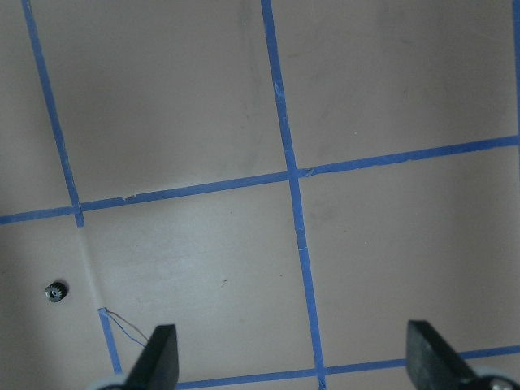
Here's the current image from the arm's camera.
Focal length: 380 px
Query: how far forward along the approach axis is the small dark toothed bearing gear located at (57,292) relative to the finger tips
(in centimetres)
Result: 27.6cm
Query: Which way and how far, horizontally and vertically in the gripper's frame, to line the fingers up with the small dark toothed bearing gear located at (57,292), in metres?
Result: 0.254m to the left / 0.082m down
